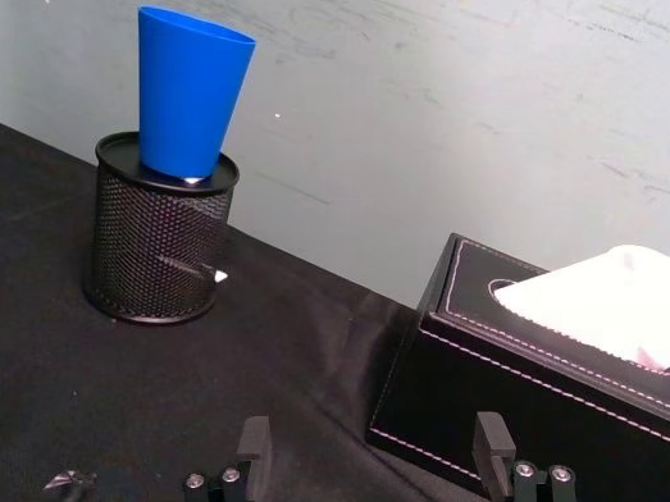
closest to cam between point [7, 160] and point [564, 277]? point [564, 277]
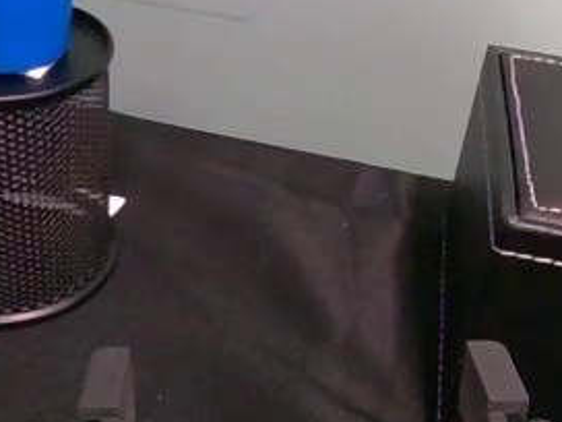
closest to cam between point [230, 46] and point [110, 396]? point [110, 396]
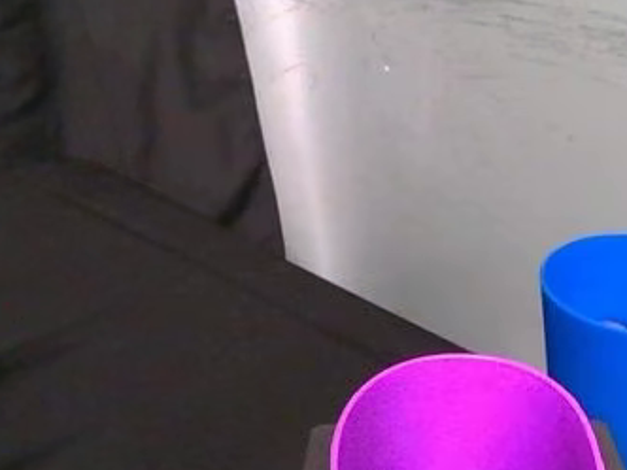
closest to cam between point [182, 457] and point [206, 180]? point [182, 457]
